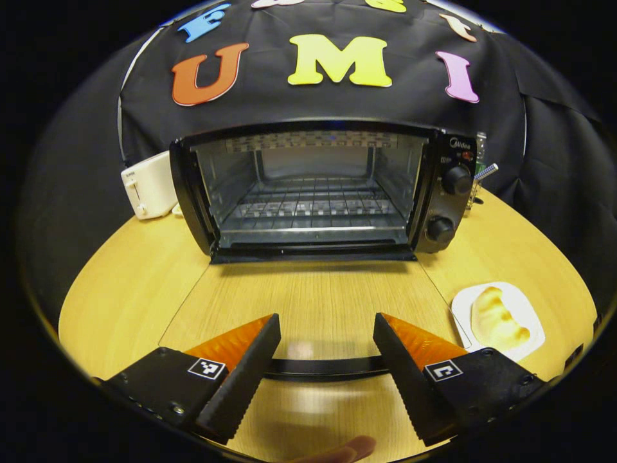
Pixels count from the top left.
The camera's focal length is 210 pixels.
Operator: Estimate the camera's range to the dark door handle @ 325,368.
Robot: 116 millimetres
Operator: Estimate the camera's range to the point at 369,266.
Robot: 240 millimetres
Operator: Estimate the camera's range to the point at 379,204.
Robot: 284 millimetres
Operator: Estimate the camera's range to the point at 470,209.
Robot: 324 millimetres
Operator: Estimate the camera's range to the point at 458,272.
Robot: 210 millimetres
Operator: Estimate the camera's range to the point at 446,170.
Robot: 164 millimetres
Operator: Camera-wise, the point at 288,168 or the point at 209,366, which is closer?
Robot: the point at 209,366
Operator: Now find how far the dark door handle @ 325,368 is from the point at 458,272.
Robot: 213 millimetres
